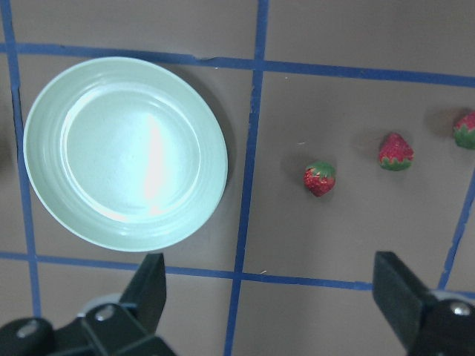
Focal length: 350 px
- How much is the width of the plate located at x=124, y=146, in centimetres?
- 19.7 centimetres.
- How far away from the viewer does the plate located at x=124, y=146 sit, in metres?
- 0.354 metres.
